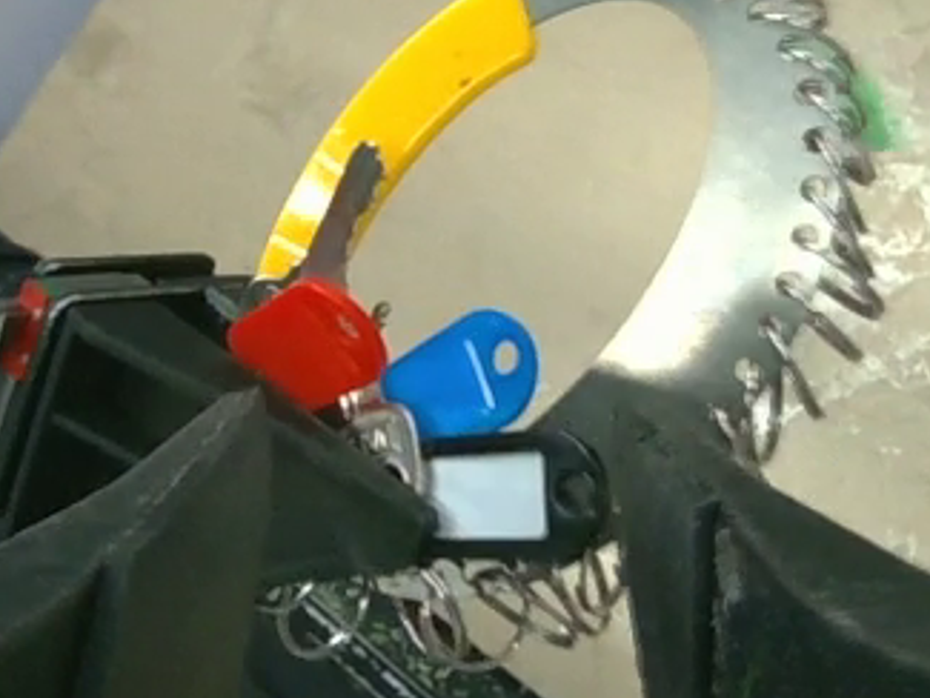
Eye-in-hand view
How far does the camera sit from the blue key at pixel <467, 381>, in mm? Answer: That's 203 millimetres.
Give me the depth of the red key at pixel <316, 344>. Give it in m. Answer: Its depth is about 0.205 metres.
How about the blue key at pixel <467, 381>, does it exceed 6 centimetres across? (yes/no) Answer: no
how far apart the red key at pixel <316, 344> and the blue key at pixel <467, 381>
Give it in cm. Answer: 2.8 centimetres or so.
